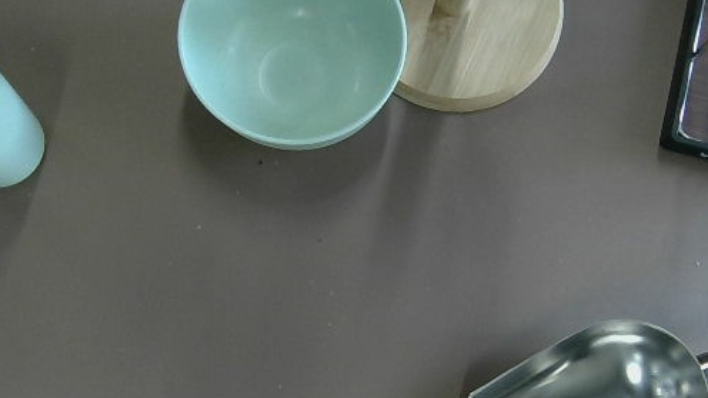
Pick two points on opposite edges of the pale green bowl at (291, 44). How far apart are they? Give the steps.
Physical span ~ 13.4 cm
Opposite edges: (177, 48), (406, 48)
Apparent span = 406 - 177 = 229 px
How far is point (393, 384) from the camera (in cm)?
42.7
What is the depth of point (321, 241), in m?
0.436
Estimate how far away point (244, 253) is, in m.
0.432
